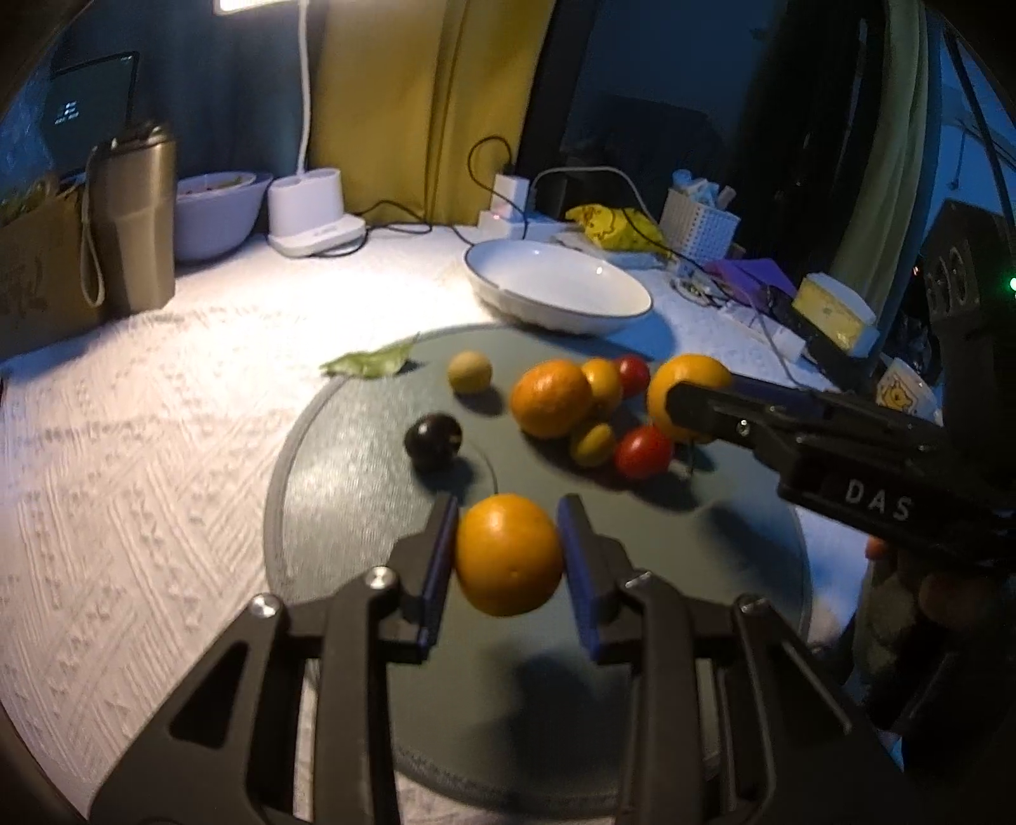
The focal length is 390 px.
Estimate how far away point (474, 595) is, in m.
0.097
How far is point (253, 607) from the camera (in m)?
0.061
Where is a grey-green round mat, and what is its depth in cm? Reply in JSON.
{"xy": [355, 457], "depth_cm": 18.1}
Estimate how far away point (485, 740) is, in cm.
10.0
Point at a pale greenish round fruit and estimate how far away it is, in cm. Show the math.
Location: (469, 372)
Edge pixels: (446, 373), (493, 373)
Apparent size = 493 - 446 = 47 px
Actual size: about 2.6 cm
Distance from the camera = focal length * actual size / apparent size = 390 * 2.6 / 47 = 21.6 cm
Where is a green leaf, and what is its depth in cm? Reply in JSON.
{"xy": [373, 363], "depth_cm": 23.2}
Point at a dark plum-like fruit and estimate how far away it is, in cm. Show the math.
Location: (433, 440)
Edge pixels: (422, 415), (446, 469)
Apparent size = sqrt((446 - 422)^2 + (469 - 415)^2) = 59 px
Actual size: about 2.7 cm
Distance from the camera = focal length * actual size / apparent size = 390 * 2.7 / 59 = 17.8 cm
